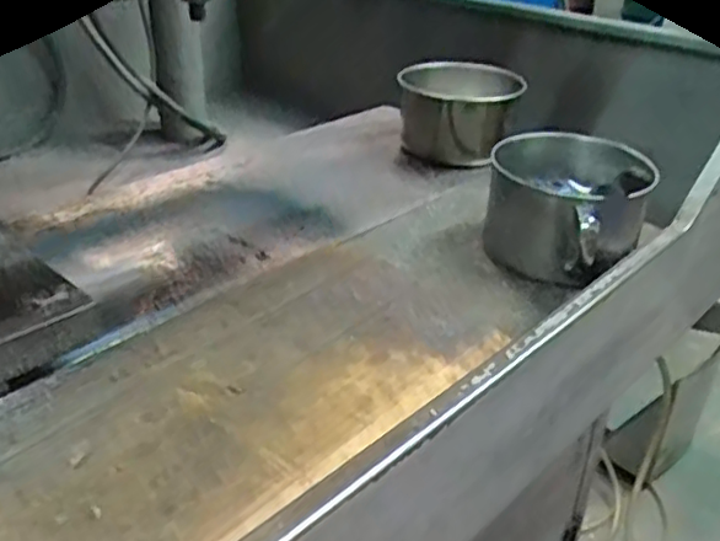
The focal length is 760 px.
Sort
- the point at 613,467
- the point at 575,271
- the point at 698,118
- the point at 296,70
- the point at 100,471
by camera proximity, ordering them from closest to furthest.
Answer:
the point at 100,471 < the point at 575,271 < the point at 698,118 < the point at 296,70 < the point at 613,467

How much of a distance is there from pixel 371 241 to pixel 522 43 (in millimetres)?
498

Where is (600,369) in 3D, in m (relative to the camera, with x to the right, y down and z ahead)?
(0.186, 0.077, 0.590)

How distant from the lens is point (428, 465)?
0.433 metres

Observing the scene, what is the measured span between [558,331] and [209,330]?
234 millimetres

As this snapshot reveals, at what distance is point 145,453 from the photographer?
1.383 feet

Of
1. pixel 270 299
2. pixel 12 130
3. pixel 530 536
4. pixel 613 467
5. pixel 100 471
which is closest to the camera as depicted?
pixel 100 471

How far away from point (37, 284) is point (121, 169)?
62.1cm

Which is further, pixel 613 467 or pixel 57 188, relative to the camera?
pixel 613 467

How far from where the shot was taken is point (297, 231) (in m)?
0.694

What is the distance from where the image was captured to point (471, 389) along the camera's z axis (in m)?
0.464

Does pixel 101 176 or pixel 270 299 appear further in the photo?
pixel 101 176

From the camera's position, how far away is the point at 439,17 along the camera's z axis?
1166 mm

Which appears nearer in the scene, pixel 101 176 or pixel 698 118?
pixel 698 118

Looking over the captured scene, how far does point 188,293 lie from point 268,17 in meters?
0.931

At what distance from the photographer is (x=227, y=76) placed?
134.1cm

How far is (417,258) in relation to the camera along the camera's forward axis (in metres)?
0.662

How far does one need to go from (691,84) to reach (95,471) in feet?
1.895

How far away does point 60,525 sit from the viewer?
1.249 feet

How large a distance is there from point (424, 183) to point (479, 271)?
7.19 inches

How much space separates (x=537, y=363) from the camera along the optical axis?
50.7 cm

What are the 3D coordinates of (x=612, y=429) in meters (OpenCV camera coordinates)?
(0.516, 0.325, 1.555)

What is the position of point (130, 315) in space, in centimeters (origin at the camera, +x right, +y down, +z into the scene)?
(-17.6, 3.4, 58.4)
